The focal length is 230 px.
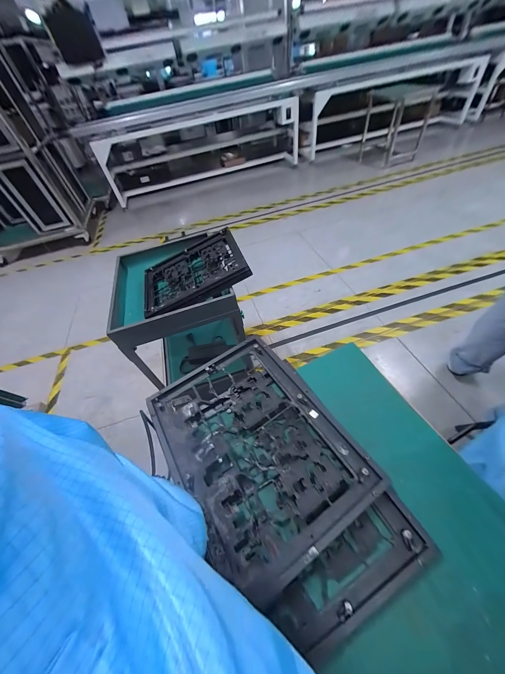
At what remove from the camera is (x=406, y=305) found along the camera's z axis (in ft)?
4.617

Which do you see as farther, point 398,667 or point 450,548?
point 450,548

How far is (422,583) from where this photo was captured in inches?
11.24

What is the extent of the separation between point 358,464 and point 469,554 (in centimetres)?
15.3

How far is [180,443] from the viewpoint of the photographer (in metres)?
0.405

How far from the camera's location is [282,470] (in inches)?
14.08

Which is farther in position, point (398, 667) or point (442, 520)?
point (442, 520)

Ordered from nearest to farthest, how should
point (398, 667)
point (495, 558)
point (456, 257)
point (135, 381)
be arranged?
1. point (398, 667)
2. point (495, 558)
3. point (135, 381)
4. point (456, 257)

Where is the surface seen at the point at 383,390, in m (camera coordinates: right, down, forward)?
(0.246, 0.100, 0.440)

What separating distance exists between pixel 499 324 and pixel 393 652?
3.172 feet

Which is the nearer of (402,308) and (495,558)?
(495,558)

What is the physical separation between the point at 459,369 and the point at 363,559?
3.503 feet

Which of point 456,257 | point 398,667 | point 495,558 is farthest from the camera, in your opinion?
point 456,257

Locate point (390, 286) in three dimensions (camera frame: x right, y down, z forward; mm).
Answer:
(907, -334, 1545)

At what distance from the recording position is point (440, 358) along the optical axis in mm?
1126

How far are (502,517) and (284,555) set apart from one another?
11.21 inches

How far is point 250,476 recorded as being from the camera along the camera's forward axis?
368 millimetres

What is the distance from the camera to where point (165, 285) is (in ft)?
2.653

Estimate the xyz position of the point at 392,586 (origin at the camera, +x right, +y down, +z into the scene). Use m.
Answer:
(0.165, 0.296, 0.278)

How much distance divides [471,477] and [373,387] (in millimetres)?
173

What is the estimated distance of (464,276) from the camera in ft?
5.025

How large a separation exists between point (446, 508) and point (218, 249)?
82.4 cm

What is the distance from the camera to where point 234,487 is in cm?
35.1
